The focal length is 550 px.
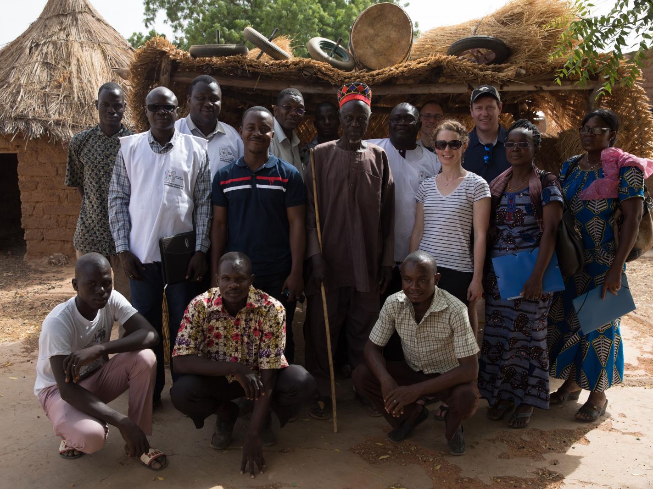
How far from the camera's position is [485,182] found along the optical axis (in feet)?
10.7

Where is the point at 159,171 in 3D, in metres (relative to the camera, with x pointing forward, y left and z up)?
(3.30, 1.00, 0.44)

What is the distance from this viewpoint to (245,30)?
4.97 metres

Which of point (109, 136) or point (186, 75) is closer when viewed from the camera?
point (109, 136)

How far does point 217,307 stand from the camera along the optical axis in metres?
2.93

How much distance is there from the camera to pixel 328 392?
3565mm

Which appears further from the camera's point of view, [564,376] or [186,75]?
[186,75]

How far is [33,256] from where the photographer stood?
813 cm

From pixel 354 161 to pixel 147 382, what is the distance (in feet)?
5.65

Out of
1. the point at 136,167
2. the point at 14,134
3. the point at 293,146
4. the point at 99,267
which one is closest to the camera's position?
the point at 99,267

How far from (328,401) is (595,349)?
1.71 m

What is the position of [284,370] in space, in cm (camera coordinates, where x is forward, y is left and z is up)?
(304, 23, -70)

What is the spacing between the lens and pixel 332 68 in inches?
193

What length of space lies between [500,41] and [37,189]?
21.3 ft

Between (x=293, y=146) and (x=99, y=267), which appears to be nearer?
(x=99, y=267)

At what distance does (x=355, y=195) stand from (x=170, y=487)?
1.88 meters

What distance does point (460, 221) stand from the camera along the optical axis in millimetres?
3292

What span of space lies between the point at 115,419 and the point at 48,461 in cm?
60

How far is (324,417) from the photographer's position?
3467 mm

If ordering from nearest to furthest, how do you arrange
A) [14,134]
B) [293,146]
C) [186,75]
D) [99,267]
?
[99,267] < [293,146] < [186,75] < [14,134]

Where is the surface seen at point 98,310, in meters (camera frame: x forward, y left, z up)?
(2.96, 1.23, -0.36)

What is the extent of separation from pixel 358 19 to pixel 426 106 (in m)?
1.70

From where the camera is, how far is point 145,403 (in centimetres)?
291
